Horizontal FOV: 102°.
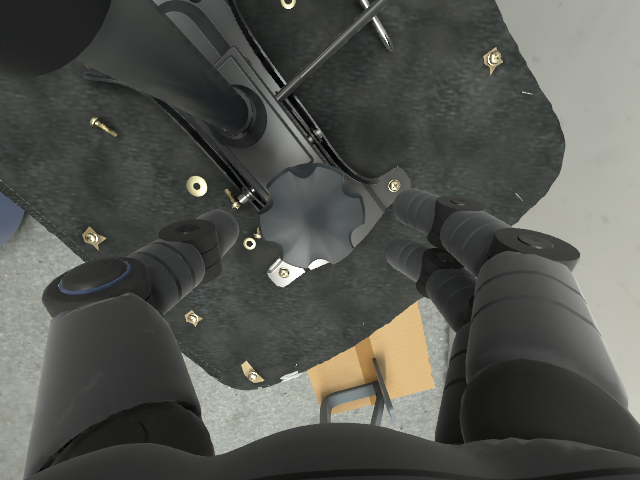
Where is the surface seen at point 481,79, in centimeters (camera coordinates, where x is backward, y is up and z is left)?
(-25.5, 15.8, -15.9)

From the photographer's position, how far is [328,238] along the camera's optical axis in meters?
0.158

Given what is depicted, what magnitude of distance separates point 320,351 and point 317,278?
89 millimetres

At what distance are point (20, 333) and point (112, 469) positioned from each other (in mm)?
1421

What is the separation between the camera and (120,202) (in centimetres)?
27.2

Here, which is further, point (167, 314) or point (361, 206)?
point (167, 314)

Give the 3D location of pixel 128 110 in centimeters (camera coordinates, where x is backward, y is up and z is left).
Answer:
(-25.0, 12.4, 18.4)

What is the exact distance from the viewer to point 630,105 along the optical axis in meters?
0.377

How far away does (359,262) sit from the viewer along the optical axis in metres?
0.296

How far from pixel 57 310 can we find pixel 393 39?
30.4cm

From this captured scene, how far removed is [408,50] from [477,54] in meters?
0.067

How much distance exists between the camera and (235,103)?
0.536 ft

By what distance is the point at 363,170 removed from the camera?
0.273 meters

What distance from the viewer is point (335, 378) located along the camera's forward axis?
77.6cm

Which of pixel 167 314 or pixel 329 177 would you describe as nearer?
pixel 329 177

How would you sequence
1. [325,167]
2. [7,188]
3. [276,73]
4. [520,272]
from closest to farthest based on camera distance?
[520,272]
[325,167]
[276,73]
[7,188]

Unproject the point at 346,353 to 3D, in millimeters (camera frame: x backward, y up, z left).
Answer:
(-755, -330, -77)

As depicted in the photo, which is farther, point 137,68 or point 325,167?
point 325,167

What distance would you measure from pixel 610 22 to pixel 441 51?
1.243 feet

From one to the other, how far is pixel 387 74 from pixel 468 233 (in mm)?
216

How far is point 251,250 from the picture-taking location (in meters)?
0.291

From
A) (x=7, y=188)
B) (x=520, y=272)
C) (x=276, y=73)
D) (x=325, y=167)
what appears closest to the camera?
(x=520, y=272)

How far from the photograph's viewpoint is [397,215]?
0.145 metres
